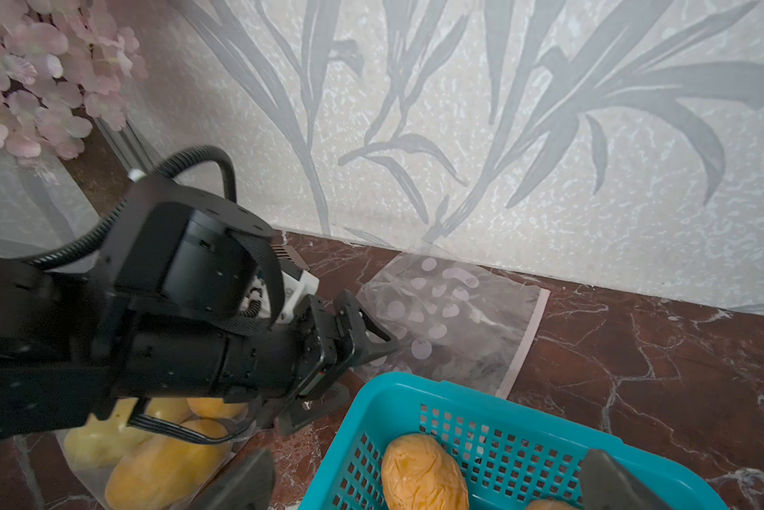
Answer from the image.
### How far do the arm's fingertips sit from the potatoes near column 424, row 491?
approx. 7.1 in

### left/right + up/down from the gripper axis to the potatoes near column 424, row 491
left by 0.1 in; down by 6.2 in

